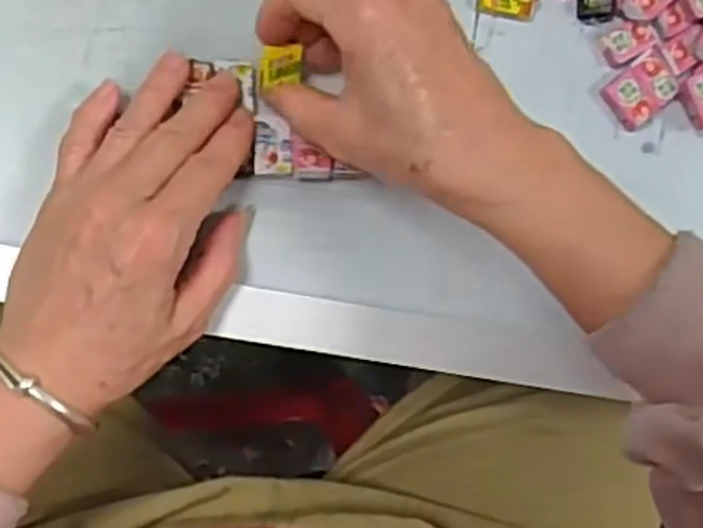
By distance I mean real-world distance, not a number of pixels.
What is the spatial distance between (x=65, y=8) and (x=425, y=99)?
6.87 inches

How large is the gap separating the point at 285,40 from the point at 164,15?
63mm

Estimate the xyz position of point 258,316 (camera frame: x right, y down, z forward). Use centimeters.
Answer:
(-4.2, 2.3, 39.4)

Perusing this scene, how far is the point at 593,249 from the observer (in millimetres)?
319

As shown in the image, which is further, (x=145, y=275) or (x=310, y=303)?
(x=310, y=303)

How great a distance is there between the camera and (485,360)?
40.3 cm

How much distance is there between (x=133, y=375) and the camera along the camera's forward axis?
0.349 metres

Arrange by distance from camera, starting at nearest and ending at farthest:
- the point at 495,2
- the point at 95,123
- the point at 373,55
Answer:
the point at 373,55 < the point at 95,123 < the point at 495,2

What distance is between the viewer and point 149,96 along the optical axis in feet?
1.224

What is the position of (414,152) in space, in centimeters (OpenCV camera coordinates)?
(2.3, -4.1, 32.6)

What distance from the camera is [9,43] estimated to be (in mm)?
380

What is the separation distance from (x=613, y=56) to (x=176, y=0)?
0.695 ft

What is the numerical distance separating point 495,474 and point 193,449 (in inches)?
20.91

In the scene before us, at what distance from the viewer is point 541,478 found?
53.1 centimetres

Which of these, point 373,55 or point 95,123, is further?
point 95,123

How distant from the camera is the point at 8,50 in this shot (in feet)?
1.248

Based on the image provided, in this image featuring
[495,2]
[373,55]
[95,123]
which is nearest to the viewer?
[373,55]

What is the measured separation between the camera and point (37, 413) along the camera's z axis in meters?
0.333

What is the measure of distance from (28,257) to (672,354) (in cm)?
25.2

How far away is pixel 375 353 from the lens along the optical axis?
403mm

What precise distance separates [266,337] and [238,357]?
2.106 feet

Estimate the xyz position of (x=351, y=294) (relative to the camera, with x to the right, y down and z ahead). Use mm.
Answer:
(-1, 14, 403)

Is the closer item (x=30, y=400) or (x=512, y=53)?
(x=30, y=400)
